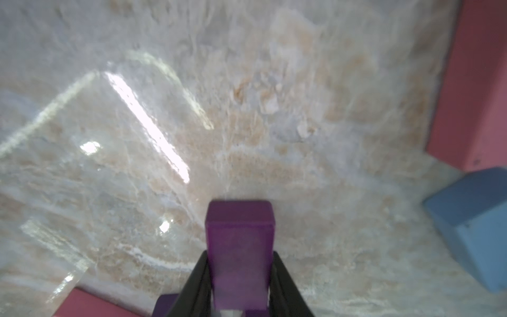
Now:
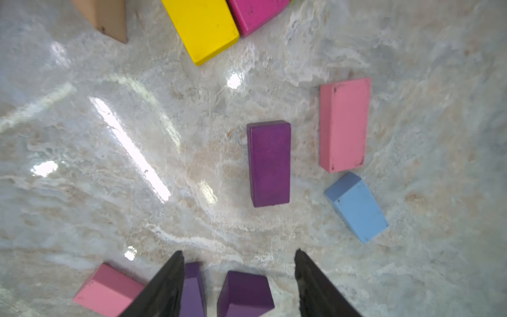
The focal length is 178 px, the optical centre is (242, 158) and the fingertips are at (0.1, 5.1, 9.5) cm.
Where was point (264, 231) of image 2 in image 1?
[304, 259]
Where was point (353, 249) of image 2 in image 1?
[454, 288]
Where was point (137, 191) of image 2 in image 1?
[93, 199]
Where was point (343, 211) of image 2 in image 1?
[469, 242]
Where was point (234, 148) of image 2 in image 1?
[251, 122]
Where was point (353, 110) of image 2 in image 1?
out of view
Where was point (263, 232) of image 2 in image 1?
[301, 259]
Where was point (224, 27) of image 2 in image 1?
out of view
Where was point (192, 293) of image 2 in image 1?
out of view
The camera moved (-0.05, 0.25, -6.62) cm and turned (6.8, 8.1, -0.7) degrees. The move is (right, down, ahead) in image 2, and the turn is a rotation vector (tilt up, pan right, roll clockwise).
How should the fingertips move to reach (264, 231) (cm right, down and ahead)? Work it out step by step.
In image 1: (304, 259)
Lens distortion: small
With the camera's turn undone = (304, 259) rotated by (-6.8, -8.1, 0.7) degrees = (279, 285)
Parallax in y = 285 - 231 = 54 px
Pixels from centre = 285 - 158 = 127 px
Depth = (focal length * move down - pixels from centre * move ahead) / parallax = (178 * 0.25 - 127 * (-6.62)) / 54 = (44.5 - (-840.74)) / 54 = 885.24 / 54 = 16.4 cm
Right of the camera ~ 2.1 cm
Down from the camera ~ 6.3 cm
From the fingertips = (right, down, depth) - fingertips = (2.1, 6.3, 16.4) - (0.1, 5.1, 9.5) = (2.0, 1.2, 6.9) cm
Would closing now pinch that exact spot? no
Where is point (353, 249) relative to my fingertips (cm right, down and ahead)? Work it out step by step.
In image 1: (454, 288)
Lens distortion: small
With the camera's turn undone = (454, 288) rotated by (-6.8, -8.1, 0.7) degrees = (415, 303)
Parallax in x = 415 - 353 = 62 px
Pixels from centre = 415 - 242 = 173 px
Depth = (focal length * move right - pixels from centre * move ahead) / parallax = (178 * (-0.05) - 173 * (-6.62)) / 62 = (-8.9 - (-1145.26)) / 62 = 1136.36 / 62 = 18.3 cm
Right of the camera ~ 11.5 cm
Down from the camera ~ 8.8 cm
From the fingertips = (right, down, depth) - fingertips = (11.5, 8.8, 18.3) - (0.1, 5.1, 9.5) = (11.4, 3.7, 8.8) cm
Would closing now pinch that exact spot? no
